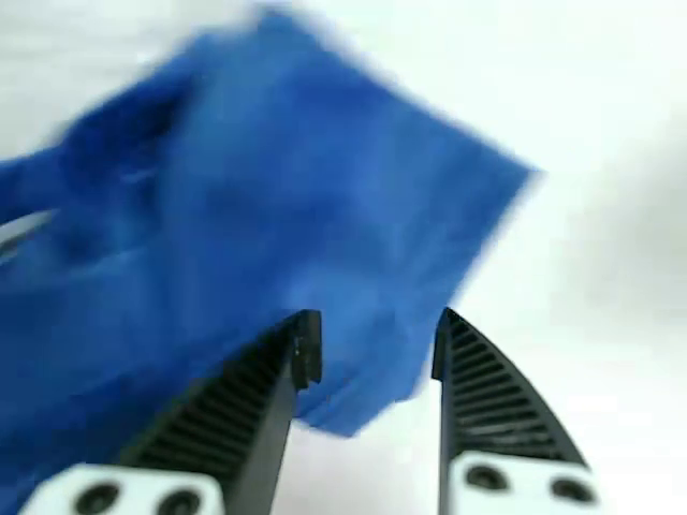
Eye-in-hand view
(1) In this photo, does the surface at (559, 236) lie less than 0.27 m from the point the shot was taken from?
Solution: Yep.
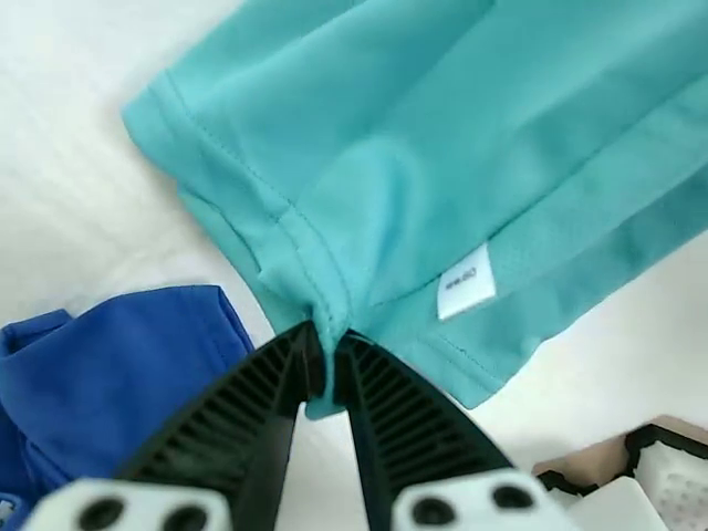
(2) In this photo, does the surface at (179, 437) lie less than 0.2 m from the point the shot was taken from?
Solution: Yep.
